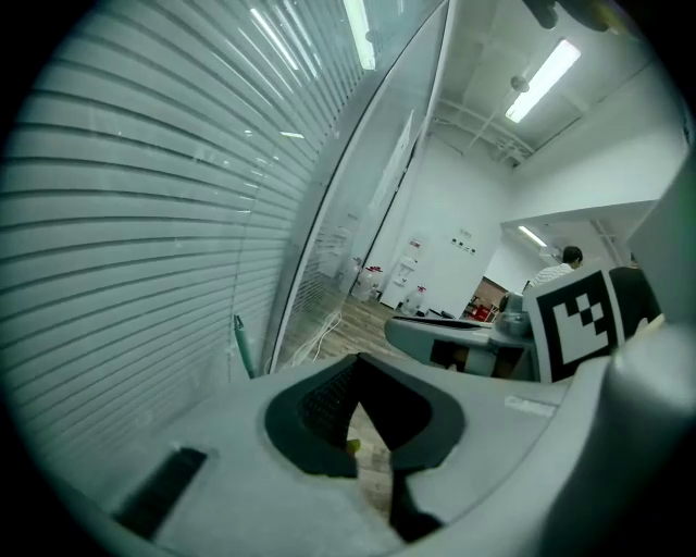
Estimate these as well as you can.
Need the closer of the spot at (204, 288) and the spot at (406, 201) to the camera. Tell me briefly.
The spot at (204, 288).
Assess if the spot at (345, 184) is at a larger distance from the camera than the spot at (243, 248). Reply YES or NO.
YES
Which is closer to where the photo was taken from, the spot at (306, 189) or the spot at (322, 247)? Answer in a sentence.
The spot at (306, 189) is closer to the camera.
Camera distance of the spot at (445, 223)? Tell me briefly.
Maybe 2512 millimeters.
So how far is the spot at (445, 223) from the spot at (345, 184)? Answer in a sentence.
I'd say 2632 millimeters.
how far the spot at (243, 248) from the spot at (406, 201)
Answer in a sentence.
The distance is about 2801 millimeters.
